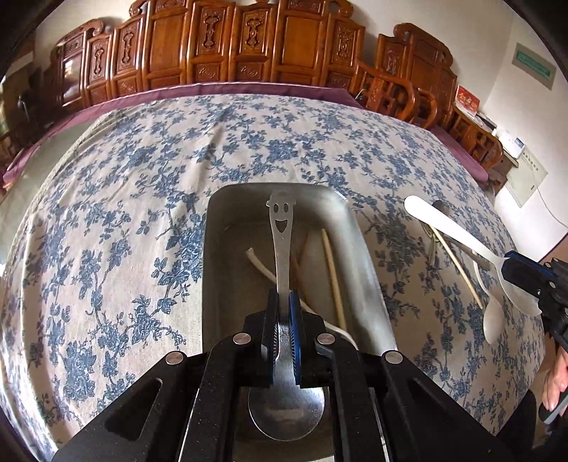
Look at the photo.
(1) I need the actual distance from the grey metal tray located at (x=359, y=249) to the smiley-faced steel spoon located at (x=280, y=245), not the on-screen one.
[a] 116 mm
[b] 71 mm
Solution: [b]
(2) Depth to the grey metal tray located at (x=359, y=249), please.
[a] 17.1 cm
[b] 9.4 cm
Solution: [a]
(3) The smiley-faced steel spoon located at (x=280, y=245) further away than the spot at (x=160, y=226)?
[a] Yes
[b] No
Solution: [b]
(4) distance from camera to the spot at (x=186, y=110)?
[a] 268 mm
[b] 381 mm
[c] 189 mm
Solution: [b]
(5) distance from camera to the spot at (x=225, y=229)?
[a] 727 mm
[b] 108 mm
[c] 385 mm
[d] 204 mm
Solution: [d]
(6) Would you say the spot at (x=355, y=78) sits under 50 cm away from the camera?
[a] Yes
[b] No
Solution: [b]
